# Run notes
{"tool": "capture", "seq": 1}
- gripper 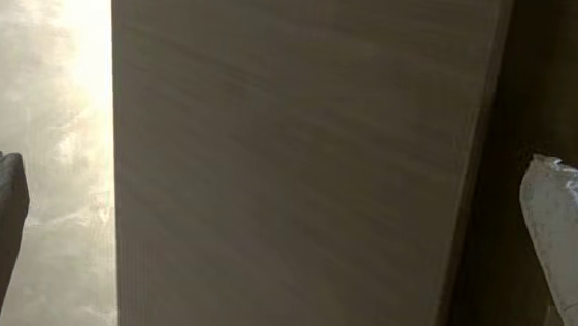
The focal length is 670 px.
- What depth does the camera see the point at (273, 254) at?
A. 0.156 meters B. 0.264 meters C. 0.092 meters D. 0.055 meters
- B. 0.264 meters
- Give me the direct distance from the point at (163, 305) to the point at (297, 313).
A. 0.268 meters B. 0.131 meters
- B. 0.131 meters
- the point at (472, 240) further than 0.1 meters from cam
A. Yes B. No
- A. Yes
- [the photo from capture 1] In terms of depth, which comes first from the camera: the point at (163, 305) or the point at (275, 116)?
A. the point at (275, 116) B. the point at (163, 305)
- A. the point at (275, 116)
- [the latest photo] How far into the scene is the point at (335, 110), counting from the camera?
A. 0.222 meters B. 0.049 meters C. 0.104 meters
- A. 0.222 meters
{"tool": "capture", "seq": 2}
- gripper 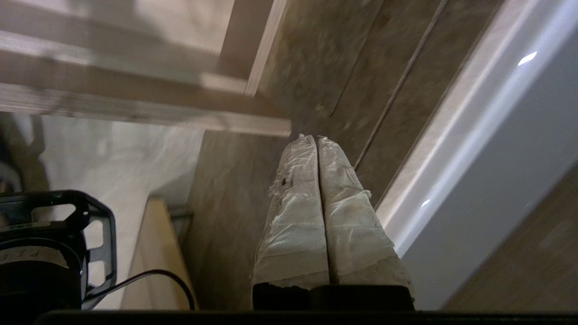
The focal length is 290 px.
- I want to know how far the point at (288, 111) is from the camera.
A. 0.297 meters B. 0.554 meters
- B. 0.554 meters
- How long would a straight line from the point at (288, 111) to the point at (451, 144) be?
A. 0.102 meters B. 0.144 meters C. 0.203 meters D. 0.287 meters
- D. 0.287 meters
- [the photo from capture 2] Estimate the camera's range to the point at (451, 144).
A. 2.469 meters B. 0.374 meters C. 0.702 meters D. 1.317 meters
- B. 0.374 meters
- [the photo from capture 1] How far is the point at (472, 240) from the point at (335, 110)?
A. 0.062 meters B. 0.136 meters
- A. 0.062 meters
